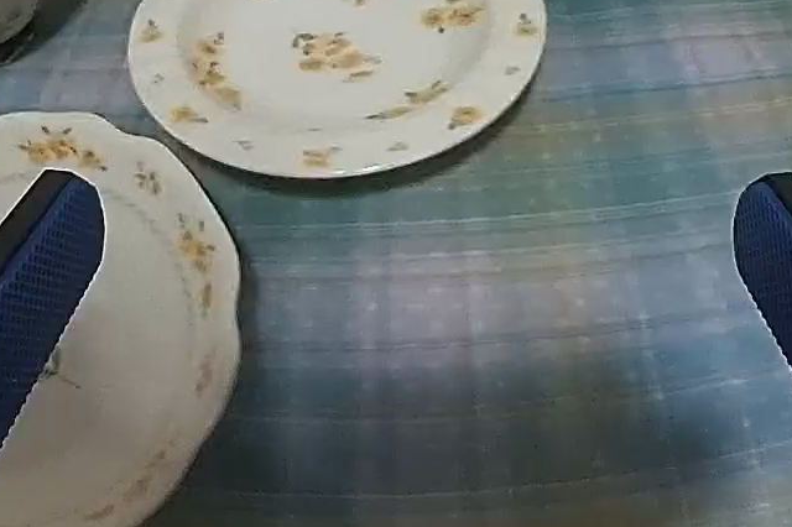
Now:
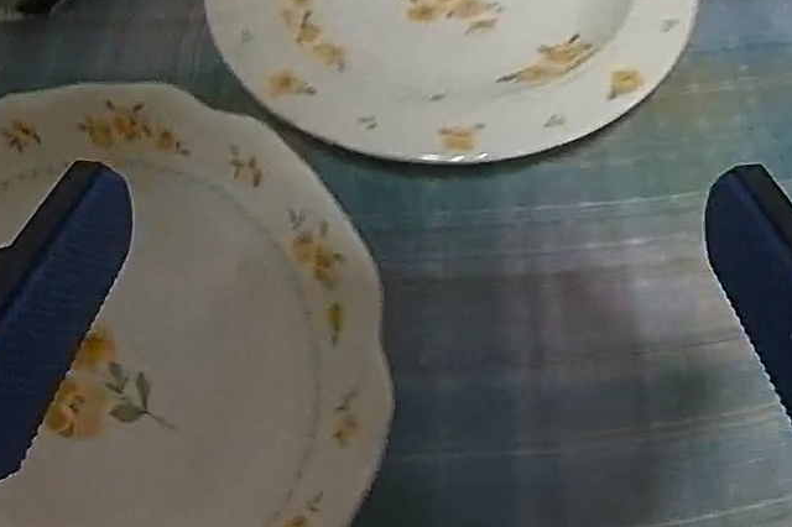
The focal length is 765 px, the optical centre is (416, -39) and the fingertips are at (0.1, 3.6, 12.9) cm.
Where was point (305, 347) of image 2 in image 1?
[183, 321]
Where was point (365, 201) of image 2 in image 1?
[249, 214]
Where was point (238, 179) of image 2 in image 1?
[141, 189]
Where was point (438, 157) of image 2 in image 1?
[299, 174]
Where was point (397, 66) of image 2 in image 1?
[284, 105]
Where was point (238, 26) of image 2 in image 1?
[151, 70]
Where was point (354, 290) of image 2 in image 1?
[220, 274]
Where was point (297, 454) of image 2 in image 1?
[167, 403]
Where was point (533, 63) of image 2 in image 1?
[399, 105]
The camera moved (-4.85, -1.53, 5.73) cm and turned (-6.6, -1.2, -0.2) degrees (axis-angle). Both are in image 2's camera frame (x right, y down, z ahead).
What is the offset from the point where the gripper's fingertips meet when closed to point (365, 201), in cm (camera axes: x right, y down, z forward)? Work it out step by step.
In image 1: (249, 214)
Lens distortion: too large to triangulate
Depth ≈ 27.4 cm
Right of the camera ≈ -1.9 cm
Down from the camera ≈ 8.9 cm
From the fingertips = (right, down, depth) − fingertips = (-1.9, 8.9, 27.4) − (0.1, 3.6, 12.9) = (-2.0, 5.3, 14.5) cm
Would closing now pinch that exact spot? no
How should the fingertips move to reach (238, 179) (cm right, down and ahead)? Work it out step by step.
In image 1: (141, 189)
Lens distortion: too large to triangulate
Depth ≈ 25.5 cm
Right of the camera ≈ -6.3 cm
Down from the camera ≈ 7.6 cm
From the fingertips = (right, down, depth) − fingertips = (-6.3, 7.6, 25.5) − (0.1, 3.6, 12.9) = (-6.4, 4.0, 12.6) cm
Would closing now pinch that exact spot? no
